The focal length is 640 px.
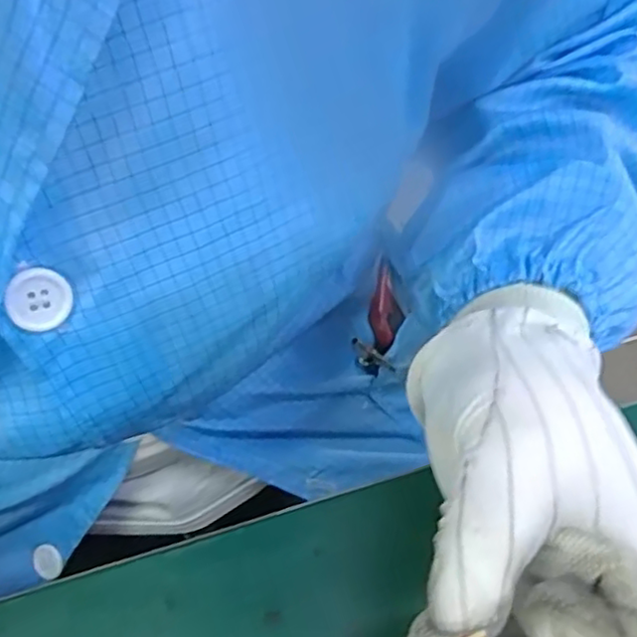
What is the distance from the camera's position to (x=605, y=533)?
0.578 feet

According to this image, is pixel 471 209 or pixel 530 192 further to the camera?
pixel 471 209

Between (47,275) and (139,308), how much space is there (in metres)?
0.029

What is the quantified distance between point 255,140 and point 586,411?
128 millimetres

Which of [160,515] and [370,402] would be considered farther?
[370,402]

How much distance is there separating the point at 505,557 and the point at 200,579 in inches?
5.60

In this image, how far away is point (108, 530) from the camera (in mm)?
359

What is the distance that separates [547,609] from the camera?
6.49 inches

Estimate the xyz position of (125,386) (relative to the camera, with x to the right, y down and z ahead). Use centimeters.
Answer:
(-6.8, 2.5, 22.8)

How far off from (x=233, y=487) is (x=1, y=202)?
244 mm

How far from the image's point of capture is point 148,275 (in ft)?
0.694

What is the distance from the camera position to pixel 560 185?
25.7 centimetres

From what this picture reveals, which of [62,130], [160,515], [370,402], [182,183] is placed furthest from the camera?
[370,402]

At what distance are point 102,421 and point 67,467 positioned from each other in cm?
9.1

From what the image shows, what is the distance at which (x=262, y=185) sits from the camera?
0.211 m

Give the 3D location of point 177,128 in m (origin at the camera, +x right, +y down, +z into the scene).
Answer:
(-0.040, -0.051, 0.193)

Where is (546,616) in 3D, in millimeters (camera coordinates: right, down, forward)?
(62, 82, 164)

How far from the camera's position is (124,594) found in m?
0.255

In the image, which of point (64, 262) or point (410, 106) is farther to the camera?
point (410, 106)

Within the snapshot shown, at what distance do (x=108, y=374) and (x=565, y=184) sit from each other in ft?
0.606

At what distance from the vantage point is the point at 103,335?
0.709 feet

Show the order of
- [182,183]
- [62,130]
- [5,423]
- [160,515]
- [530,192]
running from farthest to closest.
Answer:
[160,515], [530,192], [5,423], [182,183], [62,130]

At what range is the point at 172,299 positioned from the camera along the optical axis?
0.217m
